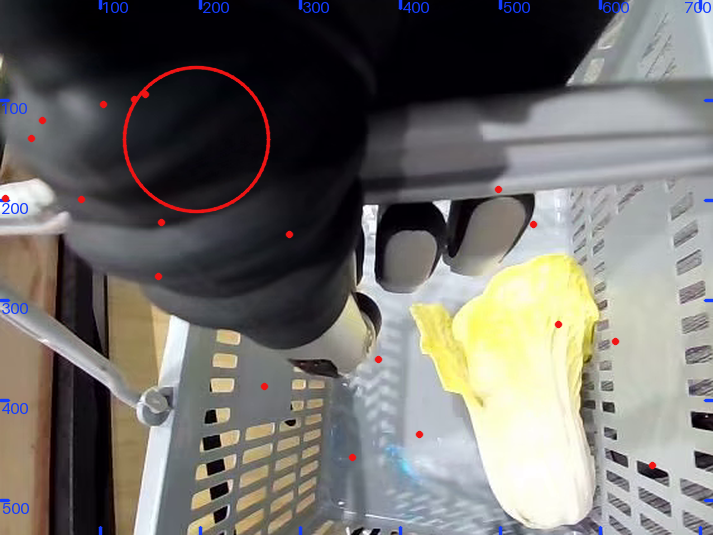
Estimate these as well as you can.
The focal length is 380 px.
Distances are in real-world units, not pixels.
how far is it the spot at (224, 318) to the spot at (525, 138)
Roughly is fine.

0.06 m

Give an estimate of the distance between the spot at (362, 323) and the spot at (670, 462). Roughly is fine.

0.18 m

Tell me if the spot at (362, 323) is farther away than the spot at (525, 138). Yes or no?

Yes

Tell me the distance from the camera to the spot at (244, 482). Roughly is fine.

0.23 m

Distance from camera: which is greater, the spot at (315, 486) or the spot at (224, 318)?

The spot at (315, 486)

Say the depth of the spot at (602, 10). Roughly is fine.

0.06 m

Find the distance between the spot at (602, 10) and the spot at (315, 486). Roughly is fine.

0.35 m

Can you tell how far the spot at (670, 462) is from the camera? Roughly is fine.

0.17 m

